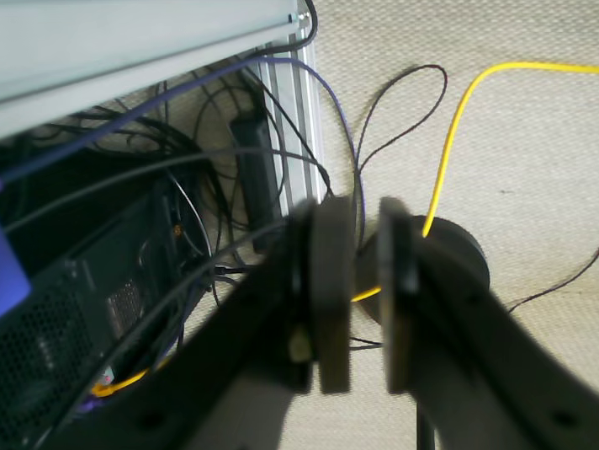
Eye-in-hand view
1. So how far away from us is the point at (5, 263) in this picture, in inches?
Estimated at 5.9 inches.
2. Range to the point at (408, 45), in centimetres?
Depth: 57.9 centimetres.
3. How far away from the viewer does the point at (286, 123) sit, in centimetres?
Roughly 61.2 centimetres.
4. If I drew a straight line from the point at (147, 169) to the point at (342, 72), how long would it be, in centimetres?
It comes to 27.5 centimetres.
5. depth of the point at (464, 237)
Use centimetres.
It's about 66.6 centimetres away.
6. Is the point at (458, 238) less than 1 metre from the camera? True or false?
True.
